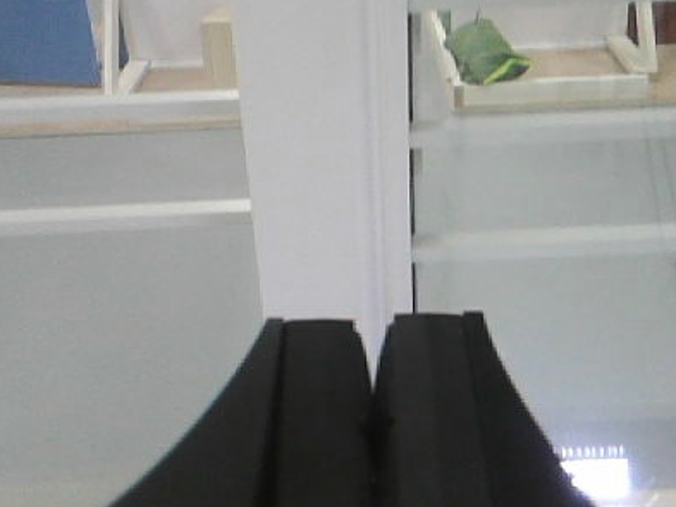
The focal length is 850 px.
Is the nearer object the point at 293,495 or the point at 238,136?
the point at 293,495

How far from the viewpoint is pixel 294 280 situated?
41.6 cm

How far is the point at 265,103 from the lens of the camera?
369 millimetres

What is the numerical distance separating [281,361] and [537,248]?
0.338 meters

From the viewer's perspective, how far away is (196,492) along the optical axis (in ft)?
0.272

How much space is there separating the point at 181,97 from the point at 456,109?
0.476 ft

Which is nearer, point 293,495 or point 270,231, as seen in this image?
point 293,495

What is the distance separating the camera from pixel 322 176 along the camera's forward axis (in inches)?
15.27

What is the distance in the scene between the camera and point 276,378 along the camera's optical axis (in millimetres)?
103

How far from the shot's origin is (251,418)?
0.094 metres

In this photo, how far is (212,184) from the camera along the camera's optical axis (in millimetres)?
443

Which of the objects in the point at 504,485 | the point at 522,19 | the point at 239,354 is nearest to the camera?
the point at 504,485

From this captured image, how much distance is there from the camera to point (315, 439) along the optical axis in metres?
0.094

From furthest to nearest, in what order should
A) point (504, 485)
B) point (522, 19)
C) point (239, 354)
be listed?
point (239, 354), point (522, 19), point (504, 485)

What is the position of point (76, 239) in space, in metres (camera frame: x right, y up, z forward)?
(-0.143, 0.008, 0.480)

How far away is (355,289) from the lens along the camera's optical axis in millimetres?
420

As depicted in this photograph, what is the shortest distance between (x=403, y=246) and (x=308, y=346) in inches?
11.79

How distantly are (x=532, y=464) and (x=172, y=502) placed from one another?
0.035 m

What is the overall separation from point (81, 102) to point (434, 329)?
37.4 centimetres

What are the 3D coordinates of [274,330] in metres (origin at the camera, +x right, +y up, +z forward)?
(-0.008, -0.010, 0.114)

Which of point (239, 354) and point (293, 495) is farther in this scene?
point (239, 354)

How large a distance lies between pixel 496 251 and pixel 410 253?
4.7cm

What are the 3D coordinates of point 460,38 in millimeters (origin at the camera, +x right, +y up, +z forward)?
(53, 94, 366)
